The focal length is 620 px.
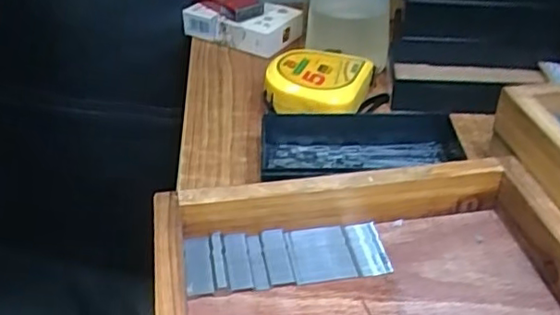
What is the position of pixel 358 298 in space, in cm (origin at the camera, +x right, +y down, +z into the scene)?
(3.8, 6.9, 29.9)

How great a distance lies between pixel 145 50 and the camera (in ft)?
2.516

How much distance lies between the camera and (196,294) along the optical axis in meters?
0.298

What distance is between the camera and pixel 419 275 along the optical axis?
31.2 cm

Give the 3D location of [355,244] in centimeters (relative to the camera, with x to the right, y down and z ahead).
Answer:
(4.0, 4.6, 33.0)

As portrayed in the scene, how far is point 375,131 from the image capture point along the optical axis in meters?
0.408

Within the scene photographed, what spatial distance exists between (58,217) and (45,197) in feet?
0.132

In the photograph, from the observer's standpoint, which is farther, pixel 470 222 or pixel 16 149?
pixel 16 149

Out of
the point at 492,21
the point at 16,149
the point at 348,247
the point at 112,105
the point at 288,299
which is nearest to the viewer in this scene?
the point at 288,299

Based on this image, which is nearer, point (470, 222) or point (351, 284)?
point (351, 284)

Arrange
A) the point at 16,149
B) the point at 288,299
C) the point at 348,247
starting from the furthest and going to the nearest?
the point at 16,149 > the point at 348,247 > the point at 288,299

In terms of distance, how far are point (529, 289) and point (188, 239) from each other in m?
0.174

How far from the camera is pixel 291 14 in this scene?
0.549 meters

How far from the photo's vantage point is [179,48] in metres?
0.728

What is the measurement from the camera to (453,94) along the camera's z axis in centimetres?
43.8

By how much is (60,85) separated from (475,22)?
1.725 ft

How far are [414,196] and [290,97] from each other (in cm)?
12.0

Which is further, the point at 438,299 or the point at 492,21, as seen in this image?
the point at 492,21

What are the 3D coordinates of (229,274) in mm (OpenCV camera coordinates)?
(-25, 59, 310)

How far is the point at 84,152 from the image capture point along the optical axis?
852 millimetres

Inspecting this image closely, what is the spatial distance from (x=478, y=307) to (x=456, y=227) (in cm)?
5.7

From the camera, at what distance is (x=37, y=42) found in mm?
823

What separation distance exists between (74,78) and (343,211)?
56.0 cm
